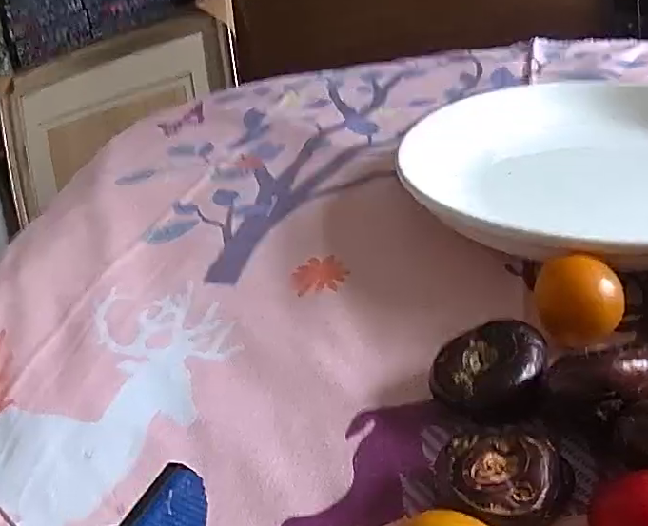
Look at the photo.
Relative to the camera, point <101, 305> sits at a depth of 33 cm.
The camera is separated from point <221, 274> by 34 cm.
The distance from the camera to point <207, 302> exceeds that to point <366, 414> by 9 cm.
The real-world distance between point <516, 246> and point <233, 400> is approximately 14 cm.
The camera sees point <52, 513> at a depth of 21 cm.
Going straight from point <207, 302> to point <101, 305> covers 7 cm.
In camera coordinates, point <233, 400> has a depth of 25 cm.
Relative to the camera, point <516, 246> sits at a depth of 24 cm.
